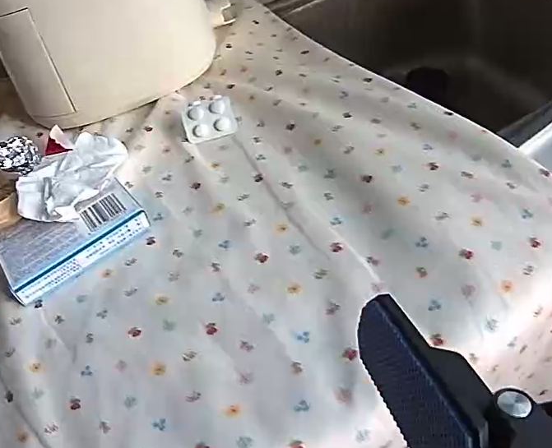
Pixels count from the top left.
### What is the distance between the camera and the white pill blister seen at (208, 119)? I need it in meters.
0.40

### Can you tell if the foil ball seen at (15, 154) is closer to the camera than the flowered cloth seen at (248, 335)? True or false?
False

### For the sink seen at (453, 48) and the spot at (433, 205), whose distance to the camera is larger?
sink seen at (453, 48)

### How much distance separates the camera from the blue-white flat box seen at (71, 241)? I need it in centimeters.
32

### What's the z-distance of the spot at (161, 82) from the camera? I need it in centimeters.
44

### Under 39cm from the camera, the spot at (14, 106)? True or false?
False

